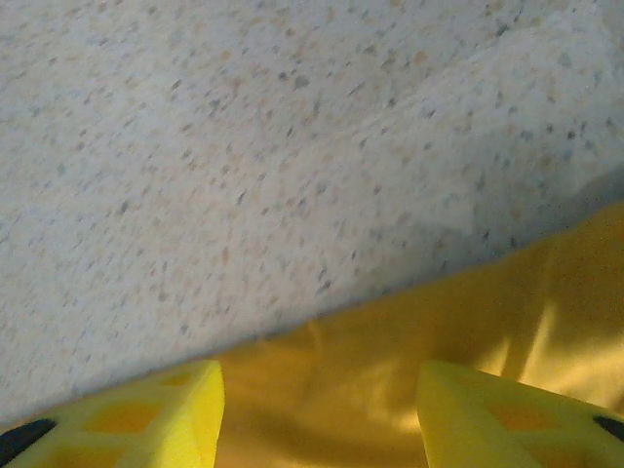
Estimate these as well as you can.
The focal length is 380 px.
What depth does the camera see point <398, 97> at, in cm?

I'd say 11.4 cm.

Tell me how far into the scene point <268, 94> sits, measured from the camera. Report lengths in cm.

Around 13.2 cm.

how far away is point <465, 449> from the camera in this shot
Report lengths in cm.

Maybe 6.5 cm.

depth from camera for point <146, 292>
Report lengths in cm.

Estimated at 17.6 cm.

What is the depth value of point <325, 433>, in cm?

13.5 cm or so.

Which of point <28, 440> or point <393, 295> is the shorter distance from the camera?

Point <28, 440> is nearer.

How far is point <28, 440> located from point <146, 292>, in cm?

Best guess: 12.1 cm.

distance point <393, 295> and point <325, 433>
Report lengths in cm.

My estimate is 5.6 cm.

